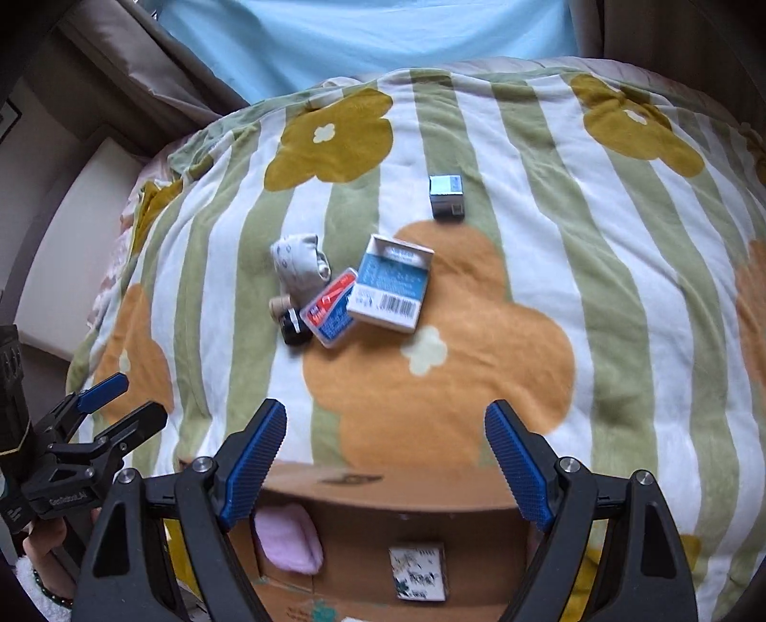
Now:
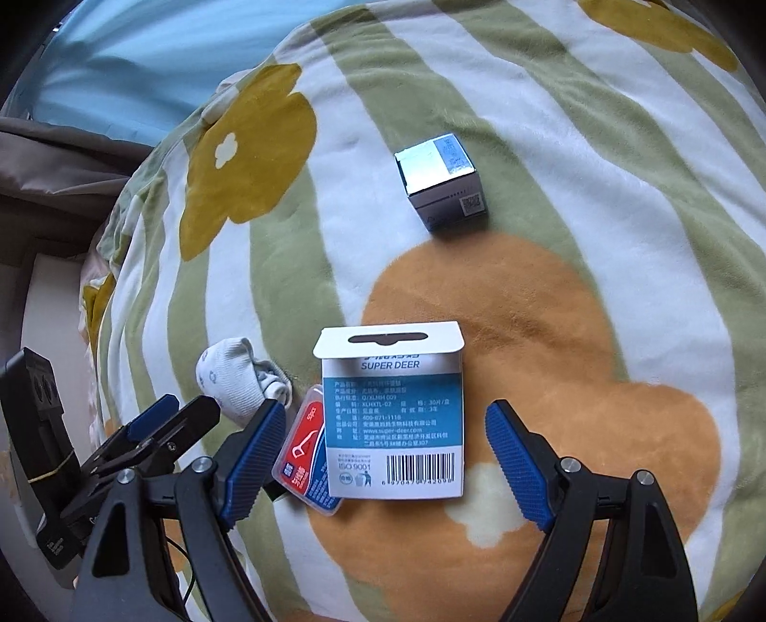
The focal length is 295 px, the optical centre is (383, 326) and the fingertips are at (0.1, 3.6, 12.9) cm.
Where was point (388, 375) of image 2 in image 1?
[396, 260]
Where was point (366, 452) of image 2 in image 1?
[374, 290]
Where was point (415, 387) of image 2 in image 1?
[407, 268]
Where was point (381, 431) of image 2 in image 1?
[385, 282]
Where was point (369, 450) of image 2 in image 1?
[376, 289]
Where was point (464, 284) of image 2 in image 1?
[441, 241]
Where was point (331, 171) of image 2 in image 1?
[392, 173]
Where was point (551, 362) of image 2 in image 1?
[473, 286]
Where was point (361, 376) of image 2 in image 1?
[384, 256]
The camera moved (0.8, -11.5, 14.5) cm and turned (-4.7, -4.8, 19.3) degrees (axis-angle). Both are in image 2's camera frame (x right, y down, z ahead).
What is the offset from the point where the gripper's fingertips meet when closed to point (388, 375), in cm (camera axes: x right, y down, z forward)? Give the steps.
Match in image 1: (396, 260)
Lens distortion: small
Without the rotation = (396, 260) rotated by (4.7, 4.8, -19.3) degrees = (394, 229)
Disparity in y = 229 − 375 = -146 px
Pixels from centre = 229 − 326 = -97 px
Depth = (focal length × move down − pixels from centre × move ahead) / disparity = (295 × (-11.5) − (-97) × 14.5) / (-146) = (-3392.5 − (-1406.5)) / (-146) = -1986 / (-146) = 13.6 cm
Right of the camera = (x − centre x) × depth / focal length = (388 − 383) × 13.6 / 295 = 0.2 cm
Down from the camera = (y − centre y) × depth / focal length = (375 − 326) × 13.6 / 295 = 2.3 cm
From the fingertips = (right, down, depth) − fingertips = (0.2, 2.3, 13.6) − (0.1, 3.6, 12.9) = (0.1, -1.3, 0.7) cm
If I closed now, would that point be between the fingertips? maybe
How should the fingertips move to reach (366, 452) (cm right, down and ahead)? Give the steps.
Match in image 1: (374, 290)
Lens distortion: small
Without the rotation = (374, 290) rotated by (4.7, 4.8, -19.3) degrees = (383, 267)
Disparity in y = 267 − 452 = -185 px
Pixels from centre = 267 − 326 = -59 px
Depth = (focal length × move down − pixels from centre × move ahead) / disparity = (295 × (-11.5) − (-59) × 14.5) / (-185) = (-3392.5 − (-855.5)) / (-185) = -2537 / (-185) = 13.7 cm
Right of the camera ≈ -0.8 cm
Down from the camera ≈ 6.3 cm
From the fingertips = (right, down, depth) − fingertips = (-0.8, 6.3, 13.7) − (0.1, 3.6, 12.9) = (-0.9, 2.7, 0.8) cm
If I closed now, would that point be between the fingertips? no
